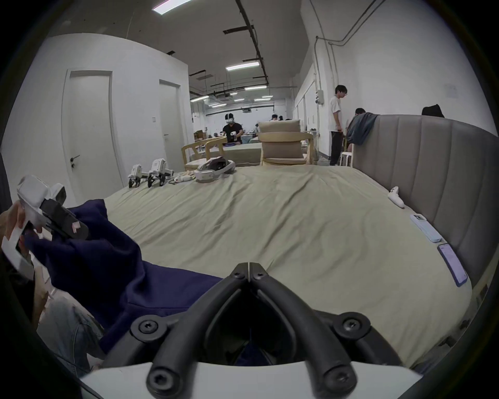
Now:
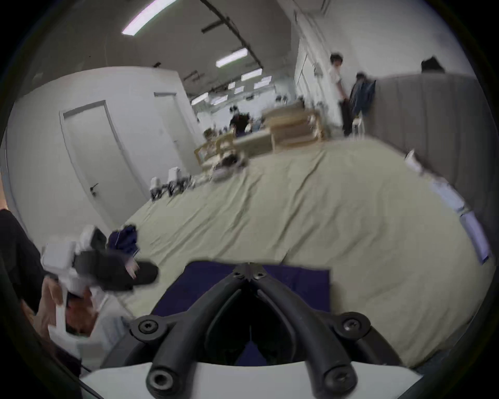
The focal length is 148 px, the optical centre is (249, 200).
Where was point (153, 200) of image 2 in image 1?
[130, 188]
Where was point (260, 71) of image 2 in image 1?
[264, 87]
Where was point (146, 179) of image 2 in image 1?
[127, 166]
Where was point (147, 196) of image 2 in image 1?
[124, 182]
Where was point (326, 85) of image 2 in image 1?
[324, 114]
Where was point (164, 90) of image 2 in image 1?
[170, 80]
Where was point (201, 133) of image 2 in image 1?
[192, 132]
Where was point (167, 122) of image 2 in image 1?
[162, 113]
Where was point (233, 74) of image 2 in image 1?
[238, 83]
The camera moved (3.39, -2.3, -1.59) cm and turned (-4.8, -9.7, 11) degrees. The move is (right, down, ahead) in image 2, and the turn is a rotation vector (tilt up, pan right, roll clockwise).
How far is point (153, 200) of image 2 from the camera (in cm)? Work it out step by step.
In image 1: (130, 188)
Lens distortion: too large to triangulate
Estimated depth ≈ 117.3 cm
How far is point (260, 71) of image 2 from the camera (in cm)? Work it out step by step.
In image 1: (264, 87)
Lens distortion: too large to triangulate
Estimated depth ≈ 541.5 cm
